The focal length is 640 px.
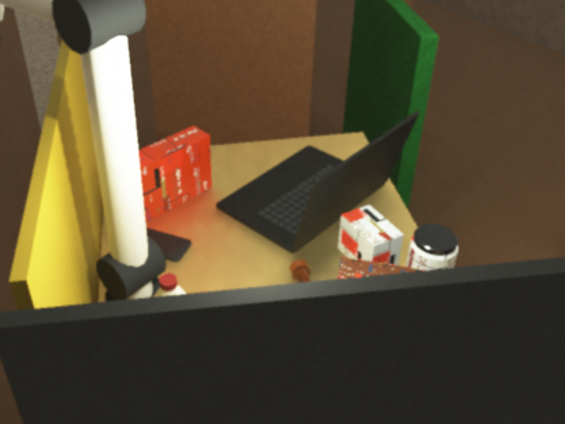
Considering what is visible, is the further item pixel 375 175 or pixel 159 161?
pixel 375 175

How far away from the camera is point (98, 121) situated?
0.93 m

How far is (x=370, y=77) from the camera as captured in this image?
2858mm

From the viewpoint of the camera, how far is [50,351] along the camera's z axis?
1.918 feet

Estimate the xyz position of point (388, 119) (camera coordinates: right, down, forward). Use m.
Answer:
(0.429, -0.383, 2.700)

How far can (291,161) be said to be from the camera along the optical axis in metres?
1.60

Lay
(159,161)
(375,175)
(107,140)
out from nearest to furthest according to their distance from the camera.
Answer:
(107,140) < (159,161) < (375,175)

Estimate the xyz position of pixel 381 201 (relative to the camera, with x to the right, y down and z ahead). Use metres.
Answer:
(0.222, -0.027, 1.508)

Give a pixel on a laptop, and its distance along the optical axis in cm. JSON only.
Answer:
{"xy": [331, 197], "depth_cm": 130.6}

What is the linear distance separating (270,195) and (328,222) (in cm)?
16.4

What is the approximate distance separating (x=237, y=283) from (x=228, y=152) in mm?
478

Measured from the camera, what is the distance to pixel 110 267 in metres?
1.11

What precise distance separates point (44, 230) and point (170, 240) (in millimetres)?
557

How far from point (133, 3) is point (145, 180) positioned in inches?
22.48

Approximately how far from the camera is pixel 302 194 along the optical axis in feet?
4.91

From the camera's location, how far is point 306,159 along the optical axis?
5.295 feet

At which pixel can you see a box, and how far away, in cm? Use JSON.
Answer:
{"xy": [369, 237], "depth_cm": 126.5}

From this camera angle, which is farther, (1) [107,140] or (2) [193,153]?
(2) [193,153]

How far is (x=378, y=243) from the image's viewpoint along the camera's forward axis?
4.113 feet
